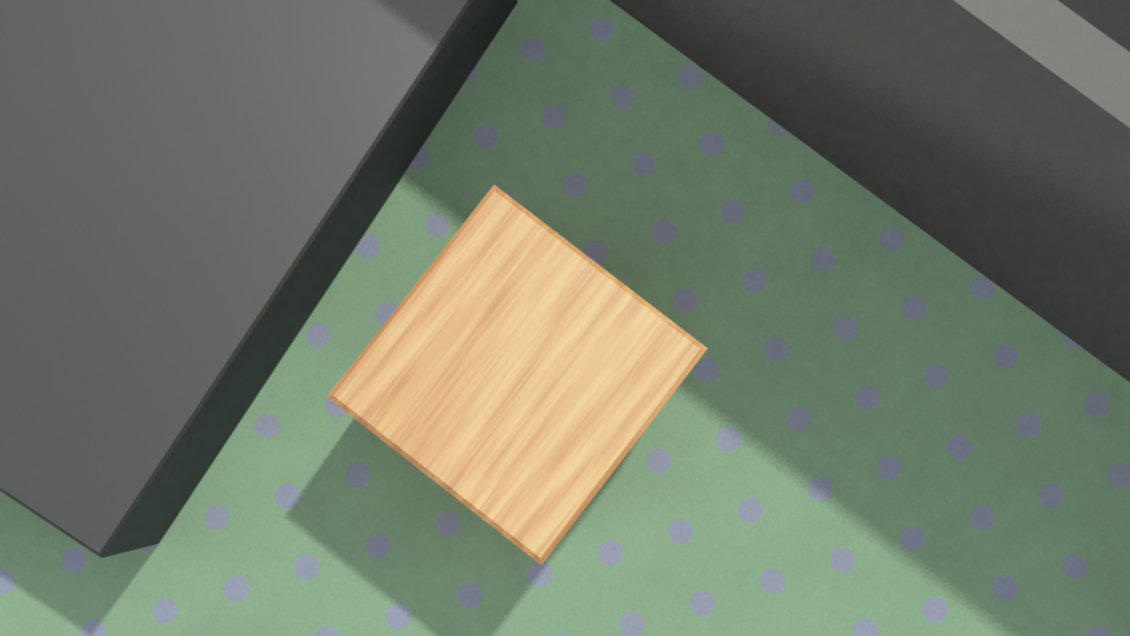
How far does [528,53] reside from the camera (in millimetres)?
348

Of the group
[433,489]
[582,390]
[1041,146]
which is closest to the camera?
[1041,146]

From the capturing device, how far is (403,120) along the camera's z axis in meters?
0.311

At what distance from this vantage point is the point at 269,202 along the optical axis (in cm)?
30.0

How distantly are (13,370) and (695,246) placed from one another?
0.520ft

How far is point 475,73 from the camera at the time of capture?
1.139 feet

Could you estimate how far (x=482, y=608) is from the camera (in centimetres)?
33.6

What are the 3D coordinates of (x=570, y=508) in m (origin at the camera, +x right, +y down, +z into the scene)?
(0.001, 0.038, 0.283)

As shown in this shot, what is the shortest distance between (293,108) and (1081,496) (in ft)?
0.677

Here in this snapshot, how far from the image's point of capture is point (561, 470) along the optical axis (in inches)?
11.15

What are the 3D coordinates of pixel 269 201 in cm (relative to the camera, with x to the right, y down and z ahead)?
(-6.3, -2.5, 30.0)

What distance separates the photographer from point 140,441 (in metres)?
0.295

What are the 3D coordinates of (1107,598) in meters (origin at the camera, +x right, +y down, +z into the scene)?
(0.130, 0.067, 0.336)

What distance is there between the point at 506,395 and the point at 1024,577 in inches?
5.54

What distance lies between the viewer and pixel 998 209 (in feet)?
0.972

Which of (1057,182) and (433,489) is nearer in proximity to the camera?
(1057,182)

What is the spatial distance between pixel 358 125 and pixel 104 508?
0.097 metres

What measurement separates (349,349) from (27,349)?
76mm

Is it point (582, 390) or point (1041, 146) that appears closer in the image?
point (1041, 146)

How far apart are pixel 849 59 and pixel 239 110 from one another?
12.9 cm

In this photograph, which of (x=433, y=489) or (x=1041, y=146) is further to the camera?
(x=433, y=489)

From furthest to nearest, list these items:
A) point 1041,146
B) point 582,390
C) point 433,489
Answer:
point 433,489
point 582,390
point 1041,146

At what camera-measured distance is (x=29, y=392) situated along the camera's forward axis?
0.296 meters
